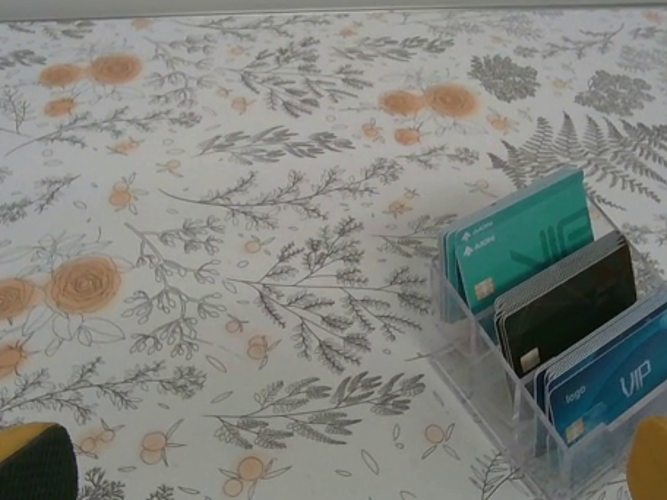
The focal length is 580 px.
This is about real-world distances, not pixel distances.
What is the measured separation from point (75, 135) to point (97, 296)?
0.14 m

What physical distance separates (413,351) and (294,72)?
9.99 inches

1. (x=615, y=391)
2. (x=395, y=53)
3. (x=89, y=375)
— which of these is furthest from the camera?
(x=395, y=53)

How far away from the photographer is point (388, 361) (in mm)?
309

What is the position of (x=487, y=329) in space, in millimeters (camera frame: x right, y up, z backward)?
(71, -36, -265)

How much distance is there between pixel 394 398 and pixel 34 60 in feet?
1.25

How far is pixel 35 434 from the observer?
87 millimetres

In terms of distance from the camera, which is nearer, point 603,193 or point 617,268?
point 617,268

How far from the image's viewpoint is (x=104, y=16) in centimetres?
49.5

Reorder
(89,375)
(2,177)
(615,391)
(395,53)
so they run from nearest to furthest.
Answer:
1. (615,391)
2. (89,375)
3. (2,177)
4. (395,53)

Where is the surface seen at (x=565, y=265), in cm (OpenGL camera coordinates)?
(11.1, -0.7, -27.5)

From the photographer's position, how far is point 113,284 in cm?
32.8

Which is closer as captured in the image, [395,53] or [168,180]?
[168,180]

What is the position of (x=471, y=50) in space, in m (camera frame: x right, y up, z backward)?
(0.119, 0.171, -0.487)

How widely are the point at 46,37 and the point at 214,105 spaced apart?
0.552 ft

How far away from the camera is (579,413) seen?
0.26m

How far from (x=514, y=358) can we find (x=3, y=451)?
220mm

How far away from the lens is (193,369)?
0.986ft

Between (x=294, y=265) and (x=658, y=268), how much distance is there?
22.7cm

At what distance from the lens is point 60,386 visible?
29.1 centimetres

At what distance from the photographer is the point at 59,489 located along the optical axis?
0.302 feet

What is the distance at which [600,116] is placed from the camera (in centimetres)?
44.4

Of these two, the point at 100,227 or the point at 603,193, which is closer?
the point at 100,227
